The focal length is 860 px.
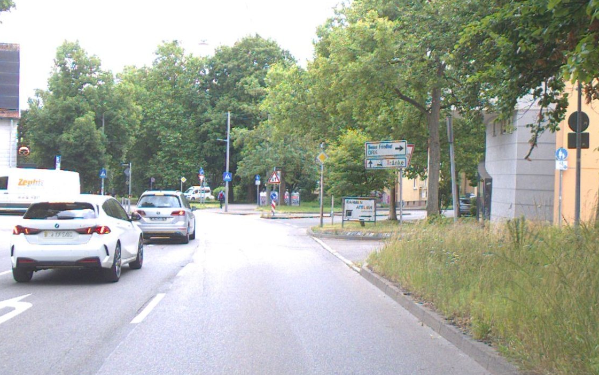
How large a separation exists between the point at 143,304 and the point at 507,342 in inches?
231

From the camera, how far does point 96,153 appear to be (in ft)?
224

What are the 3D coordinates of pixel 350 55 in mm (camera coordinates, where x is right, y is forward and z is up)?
(1730, 29523, 4271)

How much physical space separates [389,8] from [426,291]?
62.6ft

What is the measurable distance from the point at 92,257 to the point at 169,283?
5.34 feet

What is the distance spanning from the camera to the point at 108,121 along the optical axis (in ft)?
234

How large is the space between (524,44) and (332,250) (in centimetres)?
1685

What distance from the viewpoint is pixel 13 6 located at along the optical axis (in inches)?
844

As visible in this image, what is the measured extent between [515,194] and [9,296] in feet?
85.9

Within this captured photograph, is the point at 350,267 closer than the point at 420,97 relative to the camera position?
Yes

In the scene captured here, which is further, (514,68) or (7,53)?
(7,53)

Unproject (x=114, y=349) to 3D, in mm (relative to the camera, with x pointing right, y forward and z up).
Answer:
(-1862, 8637, -1547)

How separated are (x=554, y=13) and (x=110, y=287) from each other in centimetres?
960

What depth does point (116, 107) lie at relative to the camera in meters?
70.7

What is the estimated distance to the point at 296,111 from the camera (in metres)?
47.8

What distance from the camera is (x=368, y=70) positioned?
91.8 feet

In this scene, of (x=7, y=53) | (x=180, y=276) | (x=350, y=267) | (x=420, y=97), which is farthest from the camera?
(x=7, y=53)

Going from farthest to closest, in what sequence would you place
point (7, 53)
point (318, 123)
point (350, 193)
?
point (7, 53), point (318, 123), point (350, 193)

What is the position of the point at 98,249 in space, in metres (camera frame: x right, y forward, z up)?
(-3.31, 14.08, -0.97)

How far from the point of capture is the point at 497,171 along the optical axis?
38616 millimetres

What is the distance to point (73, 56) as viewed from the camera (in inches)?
2789

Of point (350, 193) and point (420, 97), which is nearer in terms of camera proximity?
point (420, 97)

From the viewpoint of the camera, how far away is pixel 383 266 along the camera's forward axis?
50.5 ft
